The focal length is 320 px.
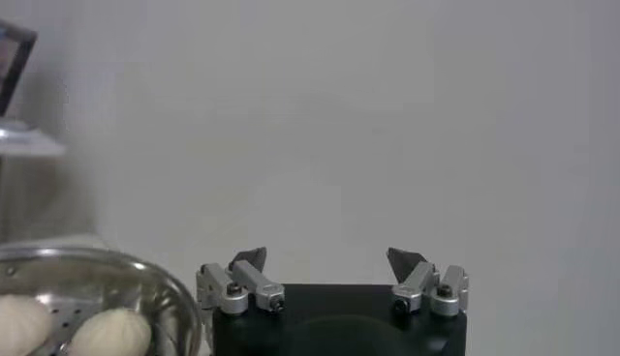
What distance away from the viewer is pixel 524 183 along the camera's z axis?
1.118 ft

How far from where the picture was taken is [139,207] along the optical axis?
0.745 m

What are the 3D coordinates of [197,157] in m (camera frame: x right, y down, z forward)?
(-0.230, -0.044, 0.625)

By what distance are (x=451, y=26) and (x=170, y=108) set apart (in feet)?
1.820

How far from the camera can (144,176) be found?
2.389 ft

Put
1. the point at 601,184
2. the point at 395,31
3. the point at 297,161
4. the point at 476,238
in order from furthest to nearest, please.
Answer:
the point at 297,161 → the point at 395,31 → the point at 476,238 → the point at 601,184

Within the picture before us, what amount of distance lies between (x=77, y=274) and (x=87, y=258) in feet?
0.070

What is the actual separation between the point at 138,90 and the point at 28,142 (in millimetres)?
261

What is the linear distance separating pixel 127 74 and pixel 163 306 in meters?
0.629

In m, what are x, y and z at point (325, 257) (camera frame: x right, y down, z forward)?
(0.018, 0.117, 0.472)

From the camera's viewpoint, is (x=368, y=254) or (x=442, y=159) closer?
(x=442, y=159)

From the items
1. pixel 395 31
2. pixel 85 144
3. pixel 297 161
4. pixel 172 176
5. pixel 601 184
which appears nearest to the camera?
pixel 601 184

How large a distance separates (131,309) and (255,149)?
0.947ft

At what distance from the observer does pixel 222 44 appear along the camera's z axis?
572mm

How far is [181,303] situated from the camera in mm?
357

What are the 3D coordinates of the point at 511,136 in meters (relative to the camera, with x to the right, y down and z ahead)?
(0.216, -0.047, 0.344)

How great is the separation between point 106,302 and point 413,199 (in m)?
0.401

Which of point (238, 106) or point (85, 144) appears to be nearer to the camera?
point (238, 106)

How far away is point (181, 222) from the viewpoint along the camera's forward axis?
65.7 cm

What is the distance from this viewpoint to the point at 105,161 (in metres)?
0.826

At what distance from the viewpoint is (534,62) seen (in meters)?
0.330

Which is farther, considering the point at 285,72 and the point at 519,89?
the point at 285,72

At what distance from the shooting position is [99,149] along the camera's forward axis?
2.765ft
